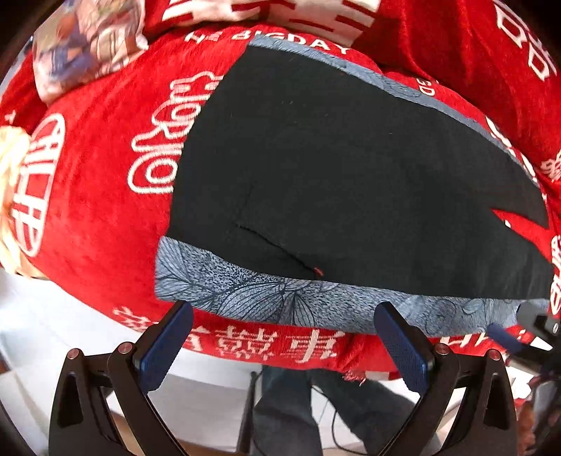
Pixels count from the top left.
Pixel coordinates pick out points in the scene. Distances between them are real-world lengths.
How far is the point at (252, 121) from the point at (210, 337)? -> The Euclidean distance from the point at (252, 121) to the point at (210, 337) measures 9 inches.
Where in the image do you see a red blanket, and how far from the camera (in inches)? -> (98, 218), 7 inches
